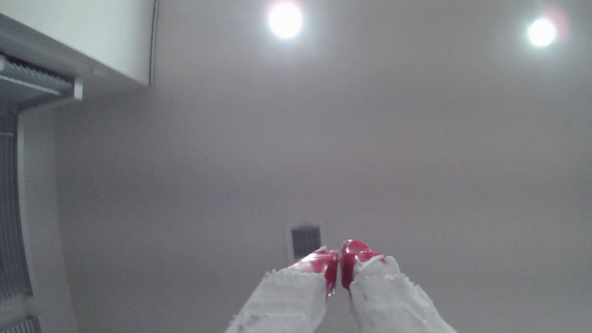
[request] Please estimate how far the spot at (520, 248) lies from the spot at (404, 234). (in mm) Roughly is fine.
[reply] ~311 mm
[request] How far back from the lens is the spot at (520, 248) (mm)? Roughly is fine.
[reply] ~807 mm
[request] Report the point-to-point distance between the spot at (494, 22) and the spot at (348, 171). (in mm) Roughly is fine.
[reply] ~518 mm
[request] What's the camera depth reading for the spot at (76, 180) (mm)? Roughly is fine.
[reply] ~960 mm
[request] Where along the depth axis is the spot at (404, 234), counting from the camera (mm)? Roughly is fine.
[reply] ~845 mm
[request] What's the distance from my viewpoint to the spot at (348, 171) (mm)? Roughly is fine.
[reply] ~857 mm
